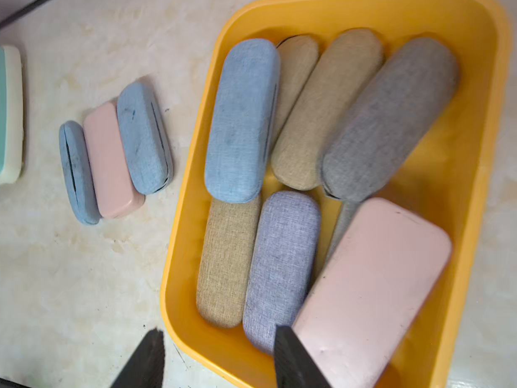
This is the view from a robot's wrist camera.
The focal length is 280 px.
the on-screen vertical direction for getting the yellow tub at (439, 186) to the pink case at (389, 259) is down
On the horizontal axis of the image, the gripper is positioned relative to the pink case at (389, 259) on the left.
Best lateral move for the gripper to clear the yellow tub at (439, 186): left.
